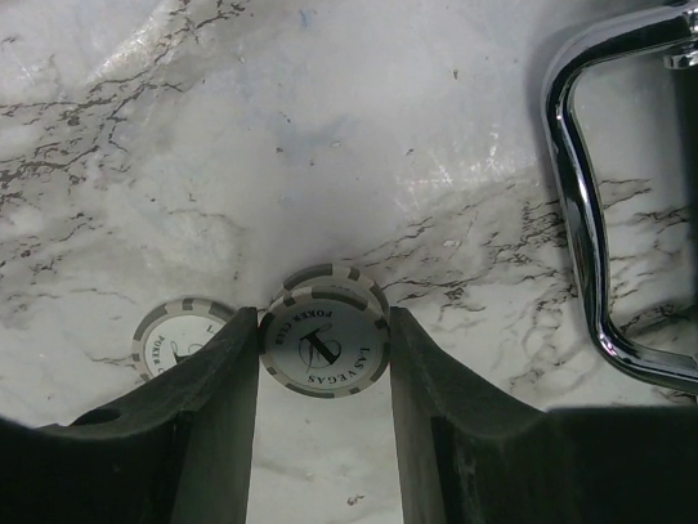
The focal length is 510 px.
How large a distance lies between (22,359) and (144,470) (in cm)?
13.9

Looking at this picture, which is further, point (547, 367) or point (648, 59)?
point (547, 367)

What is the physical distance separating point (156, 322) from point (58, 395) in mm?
47

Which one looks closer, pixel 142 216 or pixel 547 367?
pixel 142 216

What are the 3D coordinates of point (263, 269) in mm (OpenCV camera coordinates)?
(-26, 2, 157)

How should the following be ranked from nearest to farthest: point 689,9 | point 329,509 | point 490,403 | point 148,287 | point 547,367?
point 490,403
point 689,9
point 148,287
point 547,367
point 329,509

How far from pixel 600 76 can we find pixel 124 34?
127 millimetres

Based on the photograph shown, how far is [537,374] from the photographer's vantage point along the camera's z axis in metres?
0.179

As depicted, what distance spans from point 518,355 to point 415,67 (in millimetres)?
103

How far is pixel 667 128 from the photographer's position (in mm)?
144

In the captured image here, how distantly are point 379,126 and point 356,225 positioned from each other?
0.030 m

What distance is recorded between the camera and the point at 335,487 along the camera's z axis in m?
0.197

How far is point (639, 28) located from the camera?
111 millimetres

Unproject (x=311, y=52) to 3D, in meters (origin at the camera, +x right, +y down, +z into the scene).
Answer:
(-0.010, -0.055, 0.132)

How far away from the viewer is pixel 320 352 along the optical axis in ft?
0.479

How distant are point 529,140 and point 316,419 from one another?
118mm

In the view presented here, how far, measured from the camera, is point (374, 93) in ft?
0.449

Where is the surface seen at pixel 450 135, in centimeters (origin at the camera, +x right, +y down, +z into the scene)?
(2.9, -3.6, 14.3)

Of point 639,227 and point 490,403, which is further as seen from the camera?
point 639,227

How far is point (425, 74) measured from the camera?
13.5 centimetres

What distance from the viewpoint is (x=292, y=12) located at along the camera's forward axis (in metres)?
0.127

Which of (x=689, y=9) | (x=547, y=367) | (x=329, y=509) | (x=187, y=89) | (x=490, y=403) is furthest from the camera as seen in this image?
(x=329, y=509)

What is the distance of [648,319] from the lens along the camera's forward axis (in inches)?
6.77
